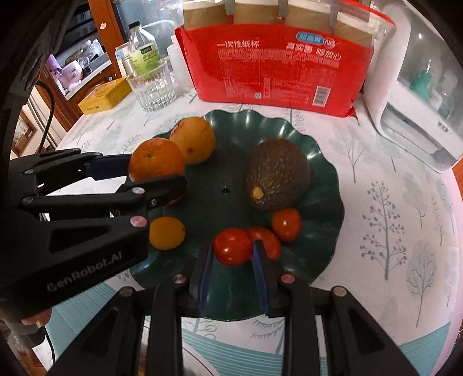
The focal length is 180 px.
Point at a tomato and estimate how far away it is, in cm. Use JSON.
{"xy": [232, 244], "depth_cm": 11.1}
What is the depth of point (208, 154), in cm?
19.2
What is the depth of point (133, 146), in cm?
24.6
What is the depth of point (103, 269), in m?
0.045
